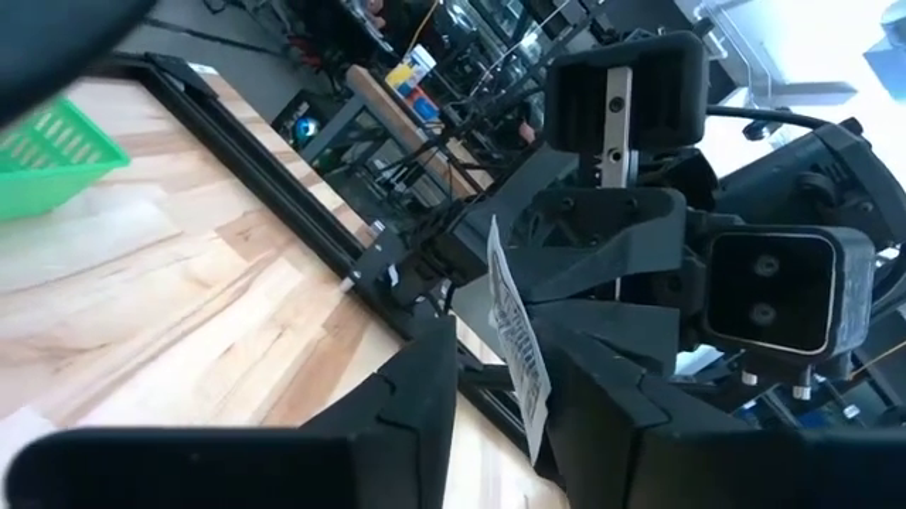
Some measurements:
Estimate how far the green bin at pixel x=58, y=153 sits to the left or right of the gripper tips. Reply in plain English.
For the fingers to line up with the green bin at pixel x=58, y=153, the hand should shift 27.0 centimetres left.
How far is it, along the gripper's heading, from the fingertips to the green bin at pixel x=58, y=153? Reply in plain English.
The along-axis distance from the fingertips to the green bin at pixel x=58, y=153 works out to 20.4 centimetres.
